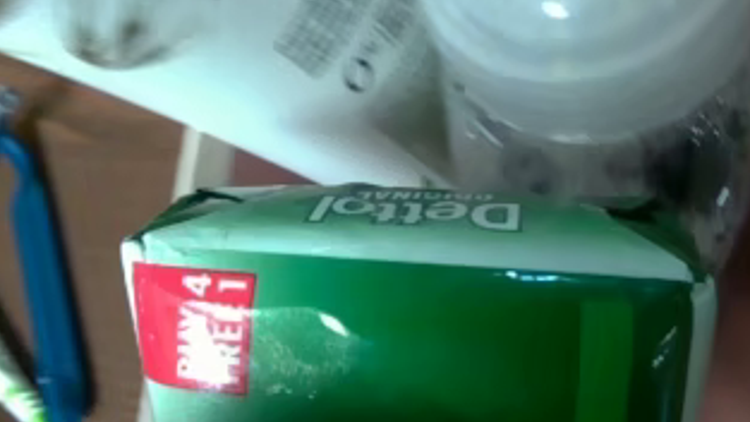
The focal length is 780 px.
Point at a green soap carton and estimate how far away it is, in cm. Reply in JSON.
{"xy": [422, 348], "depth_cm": 6.6}
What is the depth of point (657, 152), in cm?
10.3
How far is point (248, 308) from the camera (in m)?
0.07
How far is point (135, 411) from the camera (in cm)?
23.8
